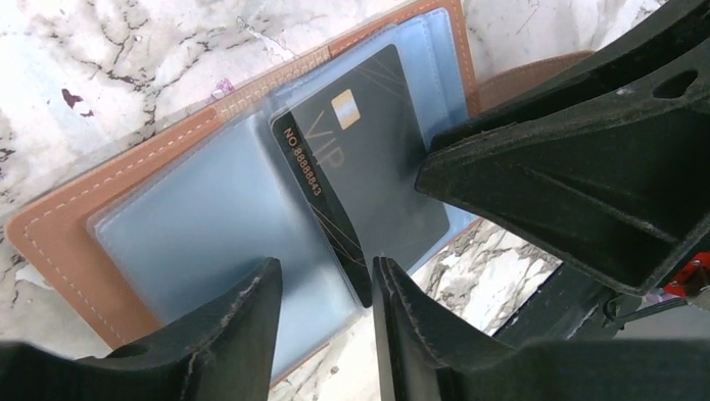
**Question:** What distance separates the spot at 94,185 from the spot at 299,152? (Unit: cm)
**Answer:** 6.1

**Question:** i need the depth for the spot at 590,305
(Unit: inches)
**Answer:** 12.8

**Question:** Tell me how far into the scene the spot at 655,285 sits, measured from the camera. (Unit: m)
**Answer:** 0.132

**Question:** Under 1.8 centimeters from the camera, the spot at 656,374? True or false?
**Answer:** False.

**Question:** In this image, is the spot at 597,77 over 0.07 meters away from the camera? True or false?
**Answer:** True.

